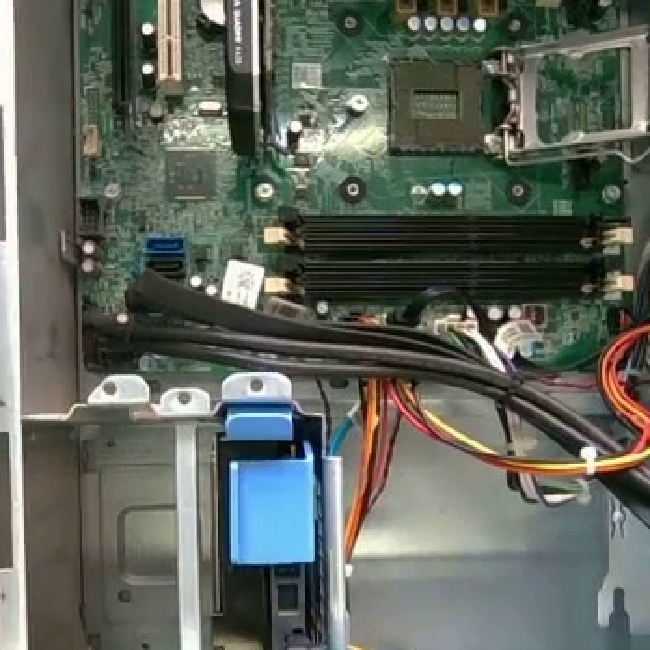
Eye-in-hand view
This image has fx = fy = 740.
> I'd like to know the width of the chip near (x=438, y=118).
Roughly 4.1 centimeters.
